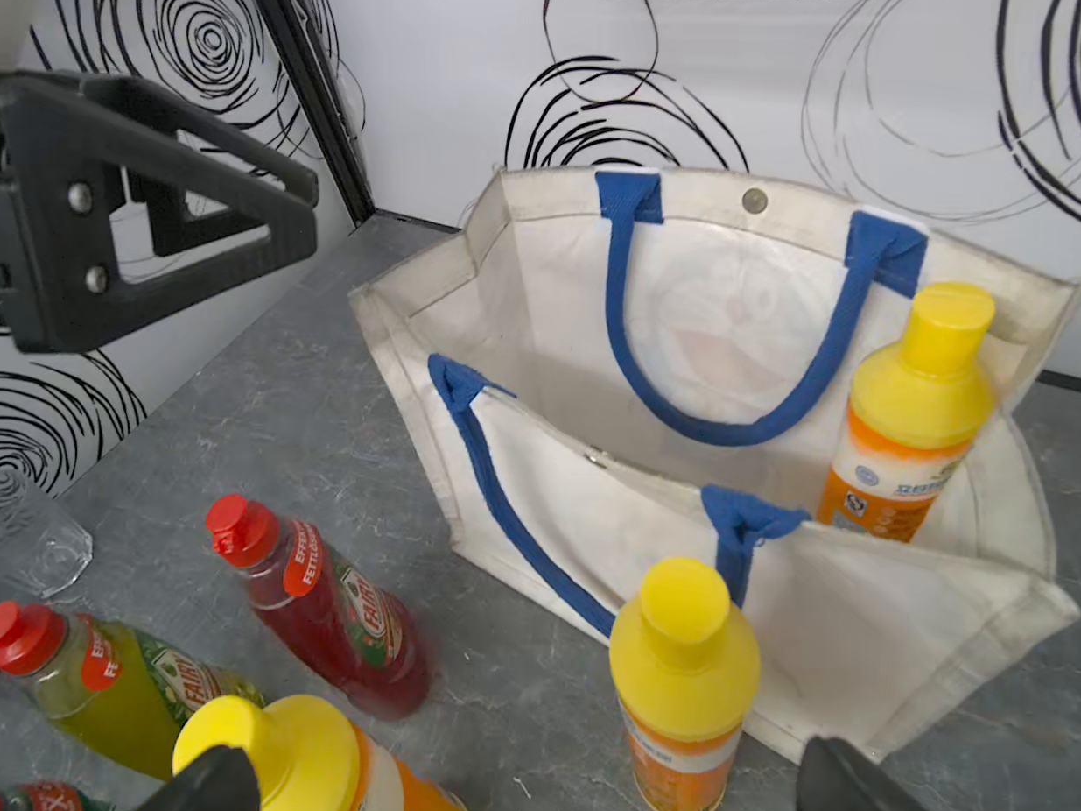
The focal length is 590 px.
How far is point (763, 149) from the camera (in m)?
0.533
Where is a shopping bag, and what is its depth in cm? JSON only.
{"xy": [621, 347], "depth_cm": 42.5}
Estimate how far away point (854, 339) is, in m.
0.310
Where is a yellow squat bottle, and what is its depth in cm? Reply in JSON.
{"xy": [924, 398], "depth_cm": 24.6}
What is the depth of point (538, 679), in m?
0.416
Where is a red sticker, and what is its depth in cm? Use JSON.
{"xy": [55, 800], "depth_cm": 26.7}
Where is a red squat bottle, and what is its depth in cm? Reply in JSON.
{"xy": [347, 628], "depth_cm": 34.3}
